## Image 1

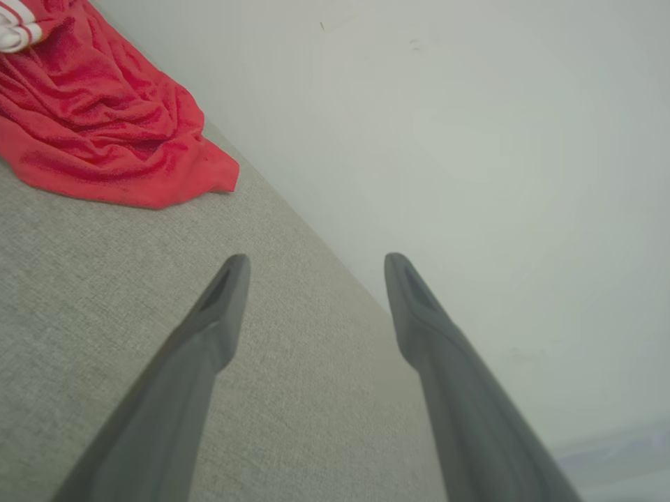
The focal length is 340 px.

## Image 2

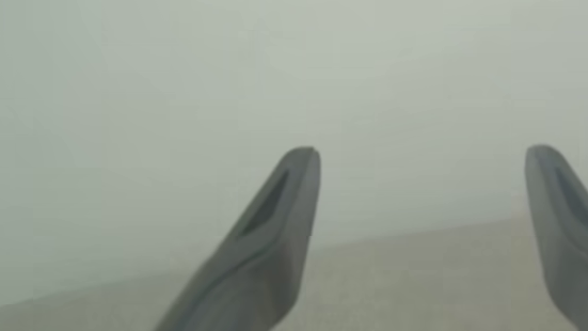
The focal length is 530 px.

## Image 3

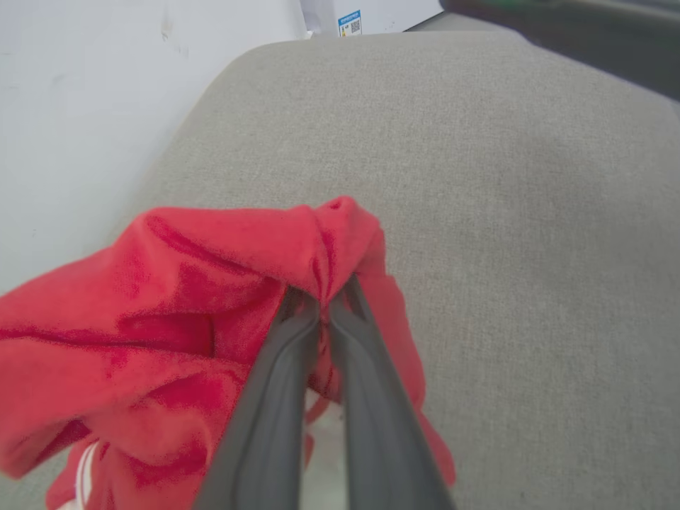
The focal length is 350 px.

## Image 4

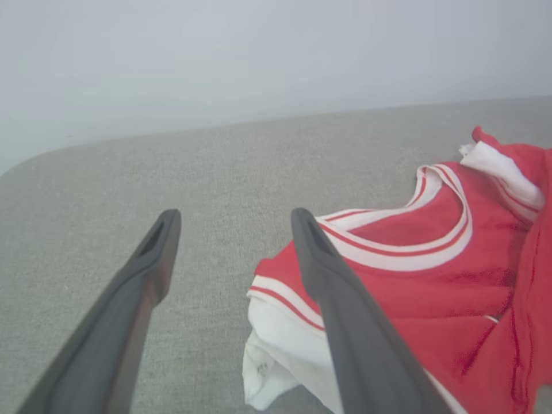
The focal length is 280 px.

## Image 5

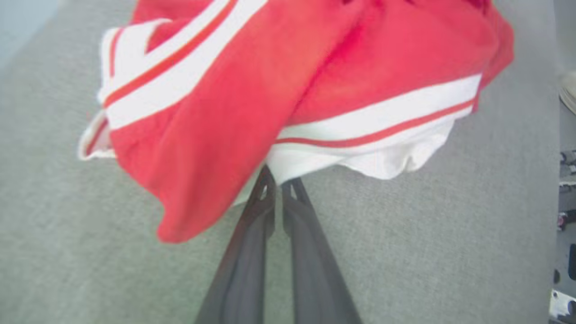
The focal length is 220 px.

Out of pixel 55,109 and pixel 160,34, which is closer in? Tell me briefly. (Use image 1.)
That's pixel 55,109.
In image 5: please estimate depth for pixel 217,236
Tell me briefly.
It's 12.6 centimetres away.
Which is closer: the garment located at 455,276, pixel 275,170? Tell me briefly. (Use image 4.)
Pretty sure it's the garment located at 455,276.
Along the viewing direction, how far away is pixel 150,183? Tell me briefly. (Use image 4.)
Pixel 150,183 sits about 31.6 centimetres away.
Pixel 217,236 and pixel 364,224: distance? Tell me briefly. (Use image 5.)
Roughly 8.8 centimetres in a straight line.
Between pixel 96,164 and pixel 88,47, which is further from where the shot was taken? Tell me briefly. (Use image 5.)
Looks like pixel 88,47.
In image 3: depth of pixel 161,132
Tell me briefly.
Somewhere near 54.6 centimetres.
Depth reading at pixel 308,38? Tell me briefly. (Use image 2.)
Roughly 59.0 centimetres from the viewpoint.
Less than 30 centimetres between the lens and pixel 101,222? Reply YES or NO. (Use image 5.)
YES
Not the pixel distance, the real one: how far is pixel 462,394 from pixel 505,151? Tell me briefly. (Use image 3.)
~20.9 centimetres
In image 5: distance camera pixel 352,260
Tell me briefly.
12.7 centimetres from the camera.
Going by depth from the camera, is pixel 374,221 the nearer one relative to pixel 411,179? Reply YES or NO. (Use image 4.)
YES
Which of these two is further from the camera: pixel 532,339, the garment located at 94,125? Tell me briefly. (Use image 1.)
It's pixel 532,339.
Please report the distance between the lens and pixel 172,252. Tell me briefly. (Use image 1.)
It's roughly 24.7 centimetres from the lens.
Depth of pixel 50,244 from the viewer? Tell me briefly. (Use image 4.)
Approximately 25.5 centimetres.
